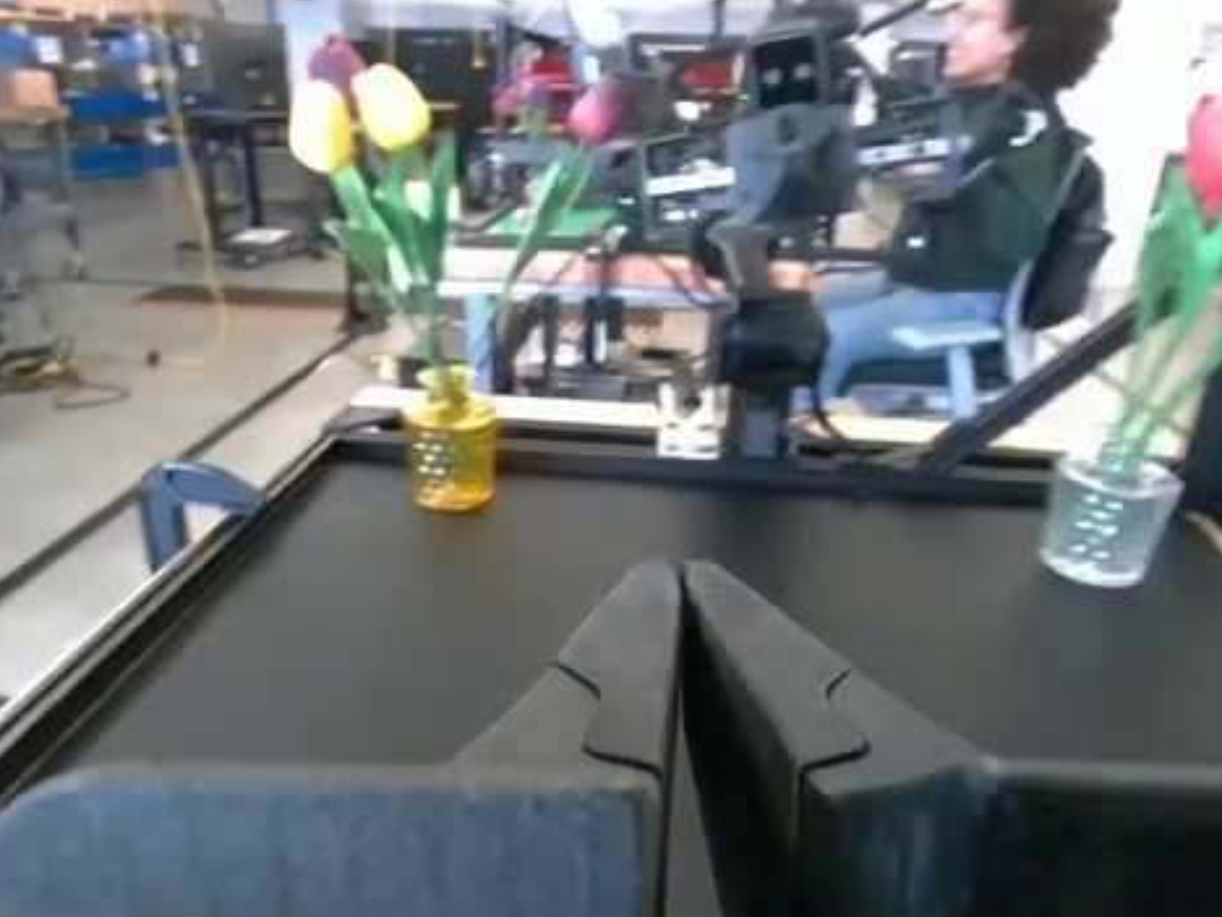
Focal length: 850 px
the yellow vase max extent	10.9 cm
width of the yellow tulip at [395, 111] in scene	3.7 cm
the yellow vase width across	6.4 cm
